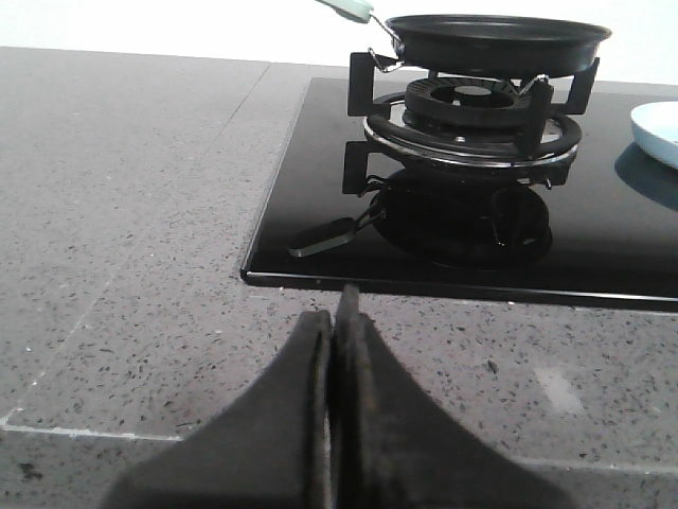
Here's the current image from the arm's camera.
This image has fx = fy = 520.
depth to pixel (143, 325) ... 21.5cm.
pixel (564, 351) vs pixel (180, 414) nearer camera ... Pixel (180, 414).
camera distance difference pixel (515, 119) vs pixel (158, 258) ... 12.7cm.
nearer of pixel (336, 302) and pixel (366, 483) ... Pixel (366, 483).
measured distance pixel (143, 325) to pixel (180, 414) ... 5.3cm.
